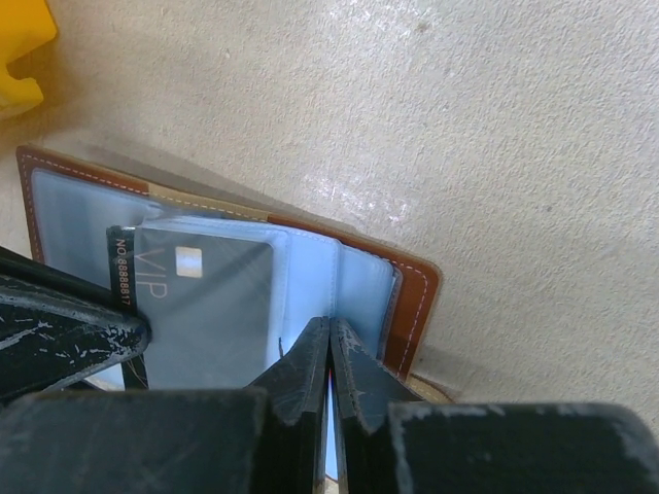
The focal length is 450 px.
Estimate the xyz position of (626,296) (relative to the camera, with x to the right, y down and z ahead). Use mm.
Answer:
(77, 13, 113)

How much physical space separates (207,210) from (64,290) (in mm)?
52

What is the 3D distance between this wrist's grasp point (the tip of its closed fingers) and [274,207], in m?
0.05

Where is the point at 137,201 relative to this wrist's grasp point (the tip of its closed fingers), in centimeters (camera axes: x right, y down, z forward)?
(-6.4, -4.3, 0.0)

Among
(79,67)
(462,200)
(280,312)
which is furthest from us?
(79,67)

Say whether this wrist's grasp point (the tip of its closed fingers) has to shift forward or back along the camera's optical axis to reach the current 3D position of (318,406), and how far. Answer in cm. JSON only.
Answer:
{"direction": "back", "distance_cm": 7.4}

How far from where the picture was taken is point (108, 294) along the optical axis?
0.509 feet

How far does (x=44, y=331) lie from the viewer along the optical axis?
0.13 m

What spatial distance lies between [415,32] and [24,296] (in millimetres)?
128

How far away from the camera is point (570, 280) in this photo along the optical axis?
0.12m

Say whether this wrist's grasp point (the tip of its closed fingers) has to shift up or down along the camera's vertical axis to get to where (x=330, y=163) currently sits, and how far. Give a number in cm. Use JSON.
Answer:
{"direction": "up", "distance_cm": 5.4}

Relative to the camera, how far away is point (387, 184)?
5.18 inches

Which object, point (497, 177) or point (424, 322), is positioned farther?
point (424, 322)

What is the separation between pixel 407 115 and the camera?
122mm

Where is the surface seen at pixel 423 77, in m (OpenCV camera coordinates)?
(0.025, -0.044, 0.117)

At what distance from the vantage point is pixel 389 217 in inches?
5.30

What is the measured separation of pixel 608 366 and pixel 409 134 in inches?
3.35

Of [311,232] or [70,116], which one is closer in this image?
[311,232]

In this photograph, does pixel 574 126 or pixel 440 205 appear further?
pixel 440 205

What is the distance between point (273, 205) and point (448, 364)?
7.8 centimetres

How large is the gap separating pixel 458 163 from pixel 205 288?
0.09 meters

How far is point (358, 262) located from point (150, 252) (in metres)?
0.07

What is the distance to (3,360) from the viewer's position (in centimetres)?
12.9

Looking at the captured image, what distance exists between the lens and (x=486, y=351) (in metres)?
0.14

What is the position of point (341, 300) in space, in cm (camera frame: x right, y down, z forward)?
(0.4, 1.7, 14.1)

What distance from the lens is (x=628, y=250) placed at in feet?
0.36

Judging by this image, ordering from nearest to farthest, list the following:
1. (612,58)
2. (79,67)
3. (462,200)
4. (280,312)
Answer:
(612,58) < (462,200) < (280,312) < (79,67)
